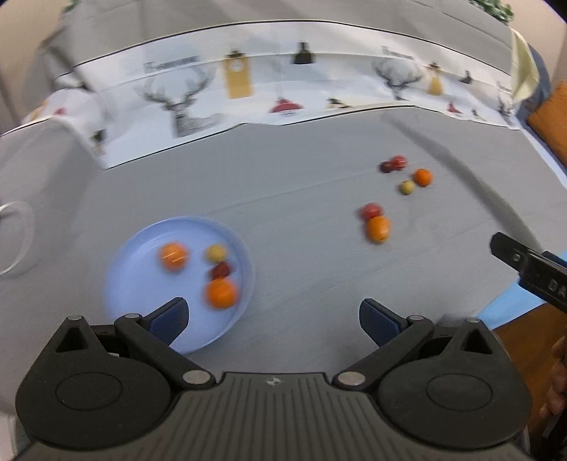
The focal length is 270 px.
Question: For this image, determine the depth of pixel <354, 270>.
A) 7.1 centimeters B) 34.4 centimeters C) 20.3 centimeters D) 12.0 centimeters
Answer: B

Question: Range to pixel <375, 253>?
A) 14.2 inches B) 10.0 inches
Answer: A

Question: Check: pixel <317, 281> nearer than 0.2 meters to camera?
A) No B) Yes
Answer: A

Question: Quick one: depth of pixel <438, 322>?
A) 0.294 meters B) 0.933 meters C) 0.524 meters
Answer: A

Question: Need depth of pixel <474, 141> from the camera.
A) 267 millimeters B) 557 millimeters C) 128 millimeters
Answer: B

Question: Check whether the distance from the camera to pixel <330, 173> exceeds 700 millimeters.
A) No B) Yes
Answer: A

